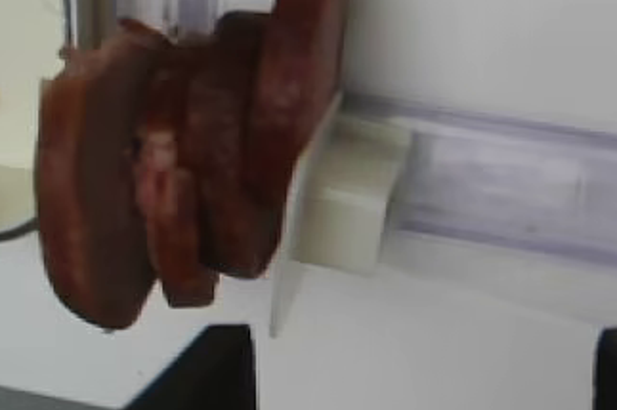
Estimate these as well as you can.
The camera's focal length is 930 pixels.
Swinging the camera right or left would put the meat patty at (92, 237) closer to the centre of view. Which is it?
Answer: left
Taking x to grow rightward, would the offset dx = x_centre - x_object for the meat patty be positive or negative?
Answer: positive
